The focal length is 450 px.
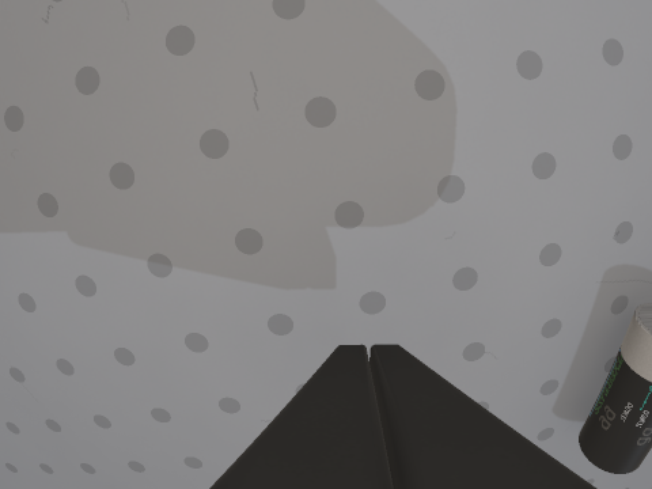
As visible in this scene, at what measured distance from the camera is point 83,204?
97 millimetres

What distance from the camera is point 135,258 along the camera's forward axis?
4.07 inches

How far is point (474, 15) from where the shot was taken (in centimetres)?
8.2

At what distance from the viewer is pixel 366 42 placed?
0.085 metres

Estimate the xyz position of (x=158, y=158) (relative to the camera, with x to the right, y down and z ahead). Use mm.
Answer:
(-37, -19, 94)

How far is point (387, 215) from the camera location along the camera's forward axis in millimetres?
100

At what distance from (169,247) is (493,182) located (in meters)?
0.078

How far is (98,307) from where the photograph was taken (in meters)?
0.109

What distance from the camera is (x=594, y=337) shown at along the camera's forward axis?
0.380ft

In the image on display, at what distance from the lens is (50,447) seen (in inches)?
5.32

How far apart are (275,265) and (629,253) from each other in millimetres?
97

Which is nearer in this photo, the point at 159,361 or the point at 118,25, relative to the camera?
the point at 118,25

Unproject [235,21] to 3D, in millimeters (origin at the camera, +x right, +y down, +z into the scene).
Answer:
(-18, -46, 82)

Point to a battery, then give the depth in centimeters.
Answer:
(643, 387), 9.8 centimeters

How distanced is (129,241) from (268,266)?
35 mm
